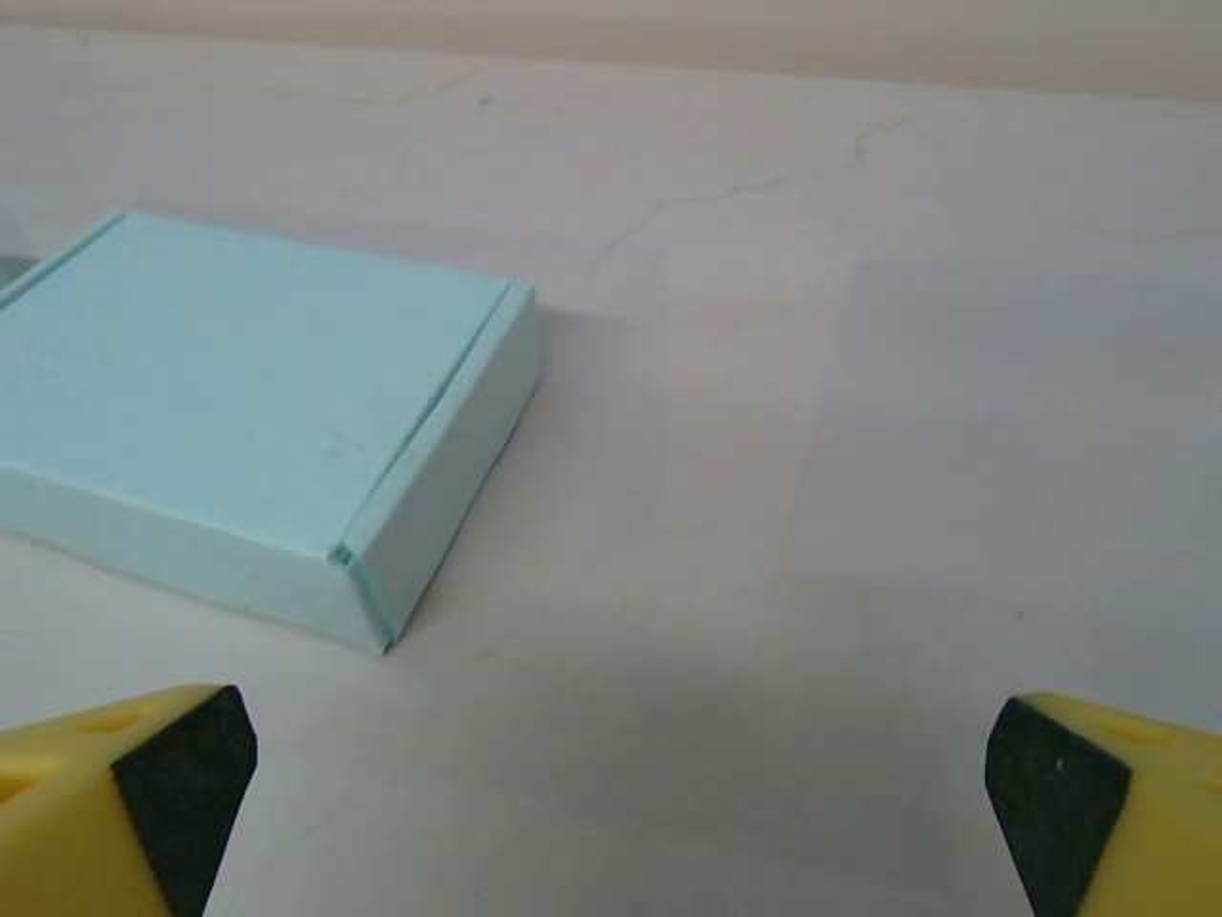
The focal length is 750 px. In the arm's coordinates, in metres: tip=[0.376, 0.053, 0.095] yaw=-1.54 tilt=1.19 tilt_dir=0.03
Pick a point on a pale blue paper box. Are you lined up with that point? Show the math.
Pale blue paper box: at (260, 425)
Spot straight below the gripper: (619, 880)
Gap right in the picture ≈ -0.089 m
Gap up in the picture ≈ 0.092 m
Picture right, in the arm's axes = (cos(yaw), sin(yaw)) = (cos(-1.54), sin(-1.54)) = (0.031, -1.000)
Picture up, in the arm's axes = (-sin(yaw), cos(yaw)) = (1.000, 0.031)
Move = gap right · picture right + gap up · picture up = -0.089 · (0.031, -1.000) + 0.092 · (1.000, 0.031) = (0.089, 0.092) m
New position = tip + move = (0.376, 0.053) + (0.089, 0.092) = (0.465, 0.145) m
Distance to move = √(0.089² + 0.092²) = 0.128 m
Lined up (within 0.02 m)? 0.128 ≥ 0.02, so no
